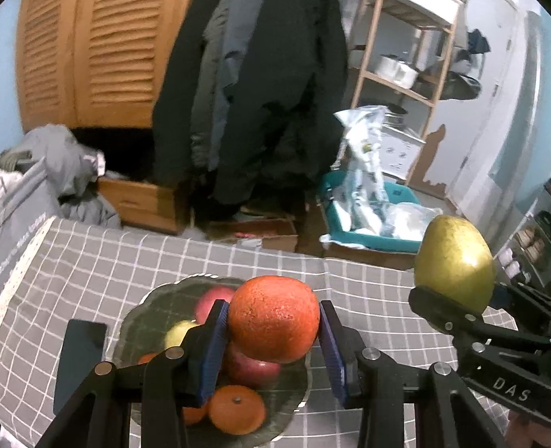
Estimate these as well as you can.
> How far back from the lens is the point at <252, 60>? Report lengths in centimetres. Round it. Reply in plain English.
The scene depth at the point at <252, 60> is 43 centimeters.
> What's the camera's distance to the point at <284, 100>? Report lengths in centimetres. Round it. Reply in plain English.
In camera coordinates, the point at <284, 100> has a depth of 48 centimeters.
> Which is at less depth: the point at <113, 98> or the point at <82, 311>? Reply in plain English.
Out of the point at <113, 98> and the point at <82, 311>, closest to the camera is the point at <82, 311>.
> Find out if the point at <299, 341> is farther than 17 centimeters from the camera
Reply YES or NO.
NO.
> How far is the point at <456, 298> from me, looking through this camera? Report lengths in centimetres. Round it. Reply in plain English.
Judging by eye, the point at <456, 298> is 11 centimeters from the camera.
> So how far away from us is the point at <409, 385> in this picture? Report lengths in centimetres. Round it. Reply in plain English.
Judging by eye, the point at <409, 385> is 6 centimeters from the camera.
